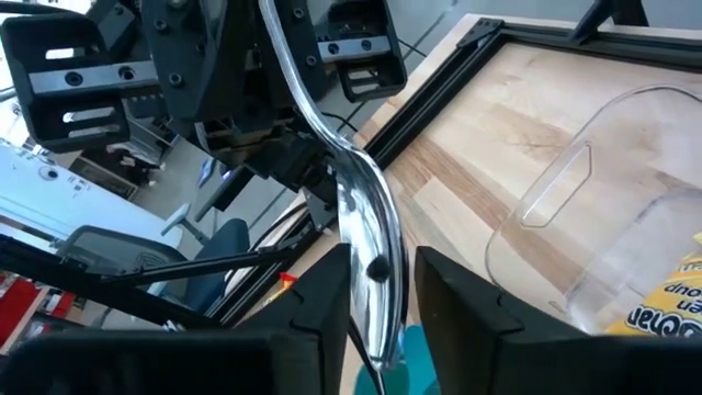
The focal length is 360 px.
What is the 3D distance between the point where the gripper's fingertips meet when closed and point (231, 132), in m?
0.127

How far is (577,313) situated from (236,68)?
309mm

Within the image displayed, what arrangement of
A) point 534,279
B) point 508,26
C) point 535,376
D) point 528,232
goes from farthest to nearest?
point 508,26, point 528,232, point 534,279, point 535,376

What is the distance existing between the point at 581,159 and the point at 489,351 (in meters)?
0.370

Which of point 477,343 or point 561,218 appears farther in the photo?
point 561,218

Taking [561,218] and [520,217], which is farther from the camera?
[520,217]

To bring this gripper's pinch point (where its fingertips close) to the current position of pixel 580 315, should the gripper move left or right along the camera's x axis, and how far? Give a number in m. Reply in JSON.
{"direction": "right", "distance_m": 0.175}

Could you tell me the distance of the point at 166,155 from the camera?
424.5 cm

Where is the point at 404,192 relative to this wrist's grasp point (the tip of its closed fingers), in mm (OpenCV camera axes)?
(69, -28, 428)

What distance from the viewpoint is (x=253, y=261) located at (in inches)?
24.69

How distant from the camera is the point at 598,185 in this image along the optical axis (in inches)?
13.07

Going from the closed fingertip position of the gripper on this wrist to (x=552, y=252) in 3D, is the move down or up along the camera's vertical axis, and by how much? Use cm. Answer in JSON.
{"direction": "down", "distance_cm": 3.2}

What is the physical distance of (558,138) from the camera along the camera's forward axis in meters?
0.392

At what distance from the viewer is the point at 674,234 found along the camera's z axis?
0.887 ft

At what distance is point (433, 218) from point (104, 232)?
1962mm

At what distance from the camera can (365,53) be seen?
0.666ft

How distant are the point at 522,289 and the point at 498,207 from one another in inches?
4.00

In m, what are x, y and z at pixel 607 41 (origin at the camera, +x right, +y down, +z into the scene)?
(0.293, -0.180, 0.403)

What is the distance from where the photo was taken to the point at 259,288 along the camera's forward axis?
2.162 ft

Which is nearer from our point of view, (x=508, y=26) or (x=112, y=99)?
(x=112, y=99)

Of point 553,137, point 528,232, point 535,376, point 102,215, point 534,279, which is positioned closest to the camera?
point 535,376

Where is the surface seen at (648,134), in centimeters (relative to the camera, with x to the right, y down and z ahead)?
(27.5, -5.9, 32.5)

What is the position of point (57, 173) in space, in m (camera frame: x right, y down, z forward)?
(-2.858, -0.240, 3.430)

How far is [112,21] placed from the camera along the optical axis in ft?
0.758

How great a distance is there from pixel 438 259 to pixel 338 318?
31 millimetres

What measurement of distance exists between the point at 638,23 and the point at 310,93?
0.455 meters

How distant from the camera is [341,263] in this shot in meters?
0.088
